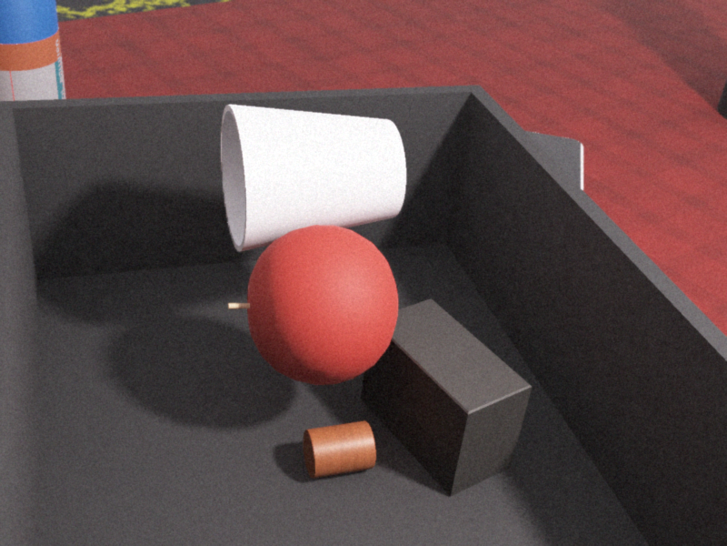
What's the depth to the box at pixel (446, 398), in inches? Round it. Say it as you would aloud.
Seventeen inches.
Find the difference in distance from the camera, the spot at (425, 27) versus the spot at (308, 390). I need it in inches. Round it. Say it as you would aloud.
Twenty-one inches.
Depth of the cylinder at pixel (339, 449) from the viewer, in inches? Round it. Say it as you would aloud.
Seventeen inches.
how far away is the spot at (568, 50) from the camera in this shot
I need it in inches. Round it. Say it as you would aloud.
Forty inches.
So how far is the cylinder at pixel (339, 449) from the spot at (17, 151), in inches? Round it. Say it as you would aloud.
Ten inches.
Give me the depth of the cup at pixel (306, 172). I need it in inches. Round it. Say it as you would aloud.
Seventeen inches.
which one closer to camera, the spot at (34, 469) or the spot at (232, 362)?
The spot at (34, 469).
